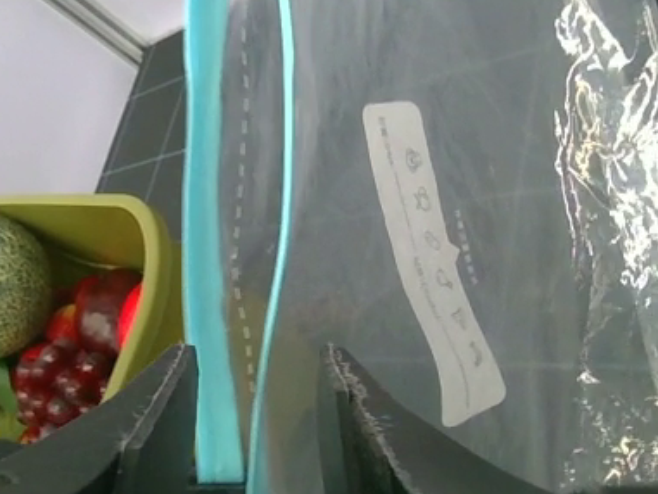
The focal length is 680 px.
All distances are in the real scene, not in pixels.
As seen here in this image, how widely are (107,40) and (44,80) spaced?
11.0 centimetres

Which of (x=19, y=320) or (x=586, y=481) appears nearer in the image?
(x=586, y=481)

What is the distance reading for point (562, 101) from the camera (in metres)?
0.411

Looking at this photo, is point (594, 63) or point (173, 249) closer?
point (173, 249)

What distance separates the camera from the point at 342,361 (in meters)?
0.134

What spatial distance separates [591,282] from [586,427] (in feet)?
0.244

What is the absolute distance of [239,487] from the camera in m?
0.180

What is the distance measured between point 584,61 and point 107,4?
634 millimetres

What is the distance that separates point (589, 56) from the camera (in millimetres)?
418

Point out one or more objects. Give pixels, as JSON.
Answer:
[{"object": "zipper", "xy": [218, 220]}]

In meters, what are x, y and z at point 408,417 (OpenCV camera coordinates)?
(0.012, 0.027, 0.105)

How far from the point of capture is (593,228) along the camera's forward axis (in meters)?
0.369

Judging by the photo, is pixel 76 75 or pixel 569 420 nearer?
pixel 569 420

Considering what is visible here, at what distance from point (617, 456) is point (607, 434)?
0.011 metres

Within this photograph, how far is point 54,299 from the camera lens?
21.37 inches

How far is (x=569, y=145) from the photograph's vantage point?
1.301 feet

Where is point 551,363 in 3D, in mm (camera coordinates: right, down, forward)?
(111, 59, 348)

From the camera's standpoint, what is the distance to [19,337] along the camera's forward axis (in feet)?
1.676
